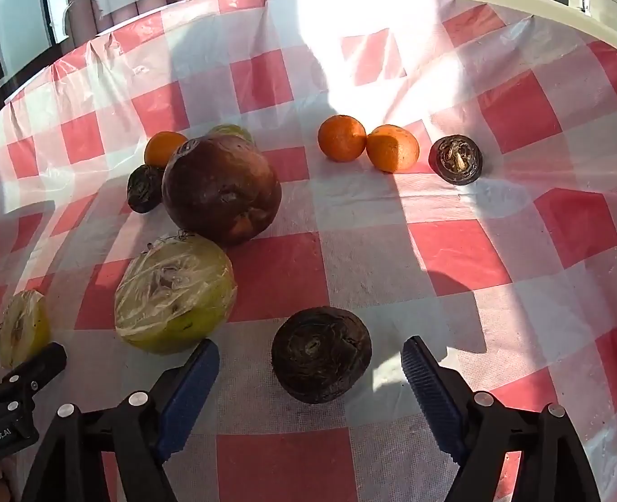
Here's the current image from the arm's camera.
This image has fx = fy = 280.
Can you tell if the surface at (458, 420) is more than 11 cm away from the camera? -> nope
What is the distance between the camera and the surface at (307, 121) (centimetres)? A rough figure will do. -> 25 cm
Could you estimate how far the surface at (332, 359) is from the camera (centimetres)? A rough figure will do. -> 9 cm
